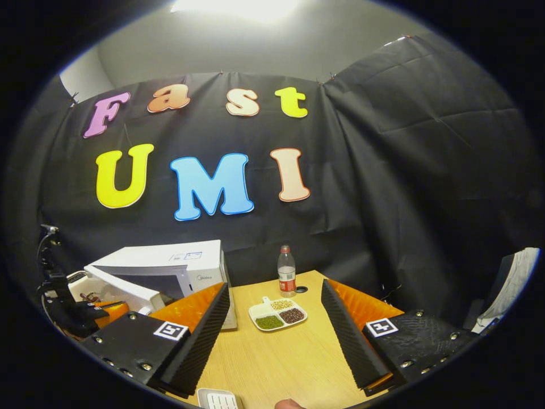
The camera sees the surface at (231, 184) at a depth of 76cm.
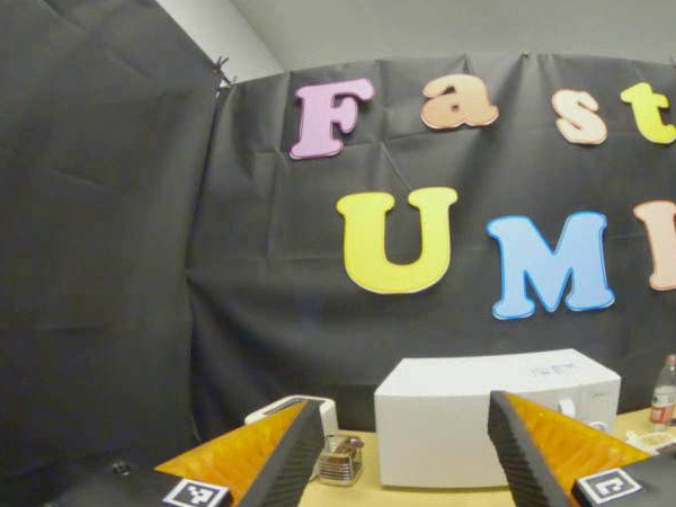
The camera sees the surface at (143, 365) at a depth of 88cm.
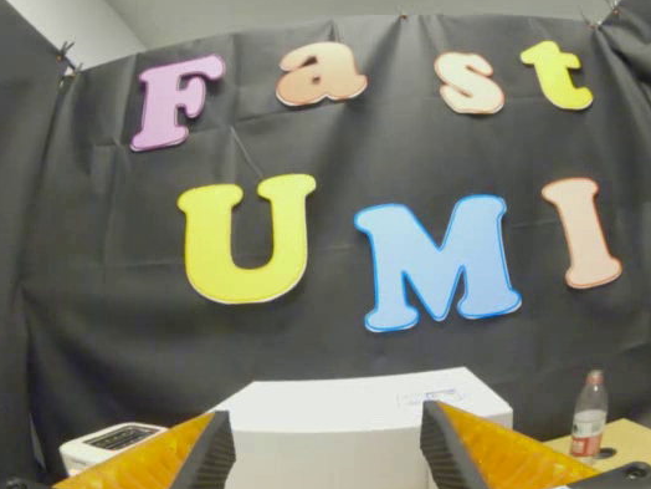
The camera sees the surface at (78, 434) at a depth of 83cm.
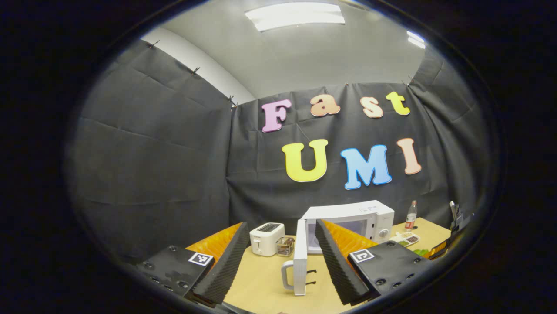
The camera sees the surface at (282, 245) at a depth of 60cm.
